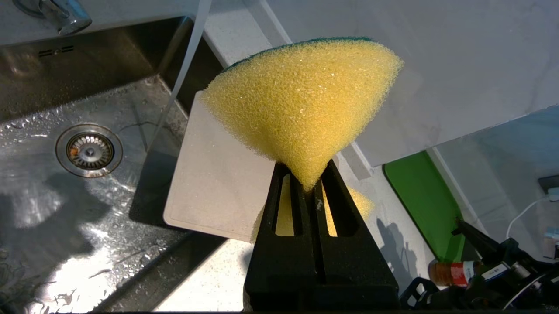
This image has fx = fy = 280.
Range to the surface at x=84, y=16? Round it. Reply in plain English.

From the viewpoint of this photo, the surface at x=84, y=16 is 15 in away.

How far is it from the surface at x=22, y=27 over to the surface at x=130, y=121? Round it. Reply in plain English.

The surface at x=22, y=27 and the surface at x=130, y=121 are 11 in apart.

whats closer to the camera the surface at x=22, y=27 or the surface at x=466, y=122
Reply in plain English.

Between the surface at x=22, y=27 and the surface at x=466, y=122, the one that comes first in depth is the surface at x=22, y=27.

Tell me the distance between the camera and the surface at x=9, y=161. Round it. Reply in plain English.

The distance between the camera and the surface at x=9, y=161 comes out to 20 in.

The surface at x=38, y=128 — depth? Round it. Reply in plain English.

In this image, the depth of the surface at x=38, y=128 is roughly 21 in.

Is it the surface at x=468, y=257 or the surface at x=130, y=121 that's closer to the camera? Reply in plain English.

Comparing how far the surface at x=468, y=257 and the surface at x=130, y=121 are from the camera, the nearer is the surface at x=130, y=121.

